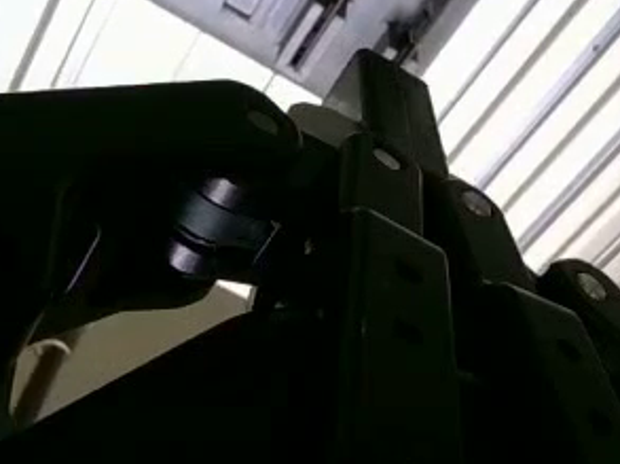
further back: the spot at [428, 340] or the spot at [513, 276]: the spot at [513, 276]
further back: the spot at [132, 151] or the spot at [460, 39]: the spot at [460, 39]
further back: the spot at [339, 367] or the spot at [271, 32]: the spot at [271, 32]
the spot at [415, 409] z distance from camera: 75 millimetres
